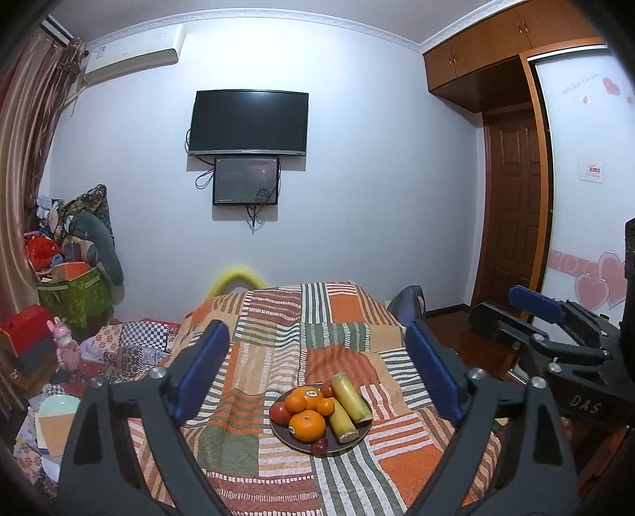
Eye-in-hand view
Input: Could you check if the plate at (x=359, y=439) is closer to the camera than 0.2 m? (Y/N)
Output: N
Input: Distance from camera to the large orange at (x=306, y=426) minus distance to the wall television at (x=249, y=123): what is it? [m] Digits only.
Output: -0.9
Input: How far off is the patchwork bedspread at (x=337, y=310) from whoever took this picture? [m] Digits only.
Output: 0.8
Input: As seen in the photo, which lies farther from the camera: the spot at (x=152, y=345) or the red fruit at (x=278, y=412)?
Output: spot at (x=152, y=345)
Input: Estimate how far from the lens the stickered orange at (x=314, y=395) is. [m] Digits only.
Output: 0.4
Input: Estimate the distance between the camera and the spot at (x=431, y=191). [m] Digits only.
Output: 1.8
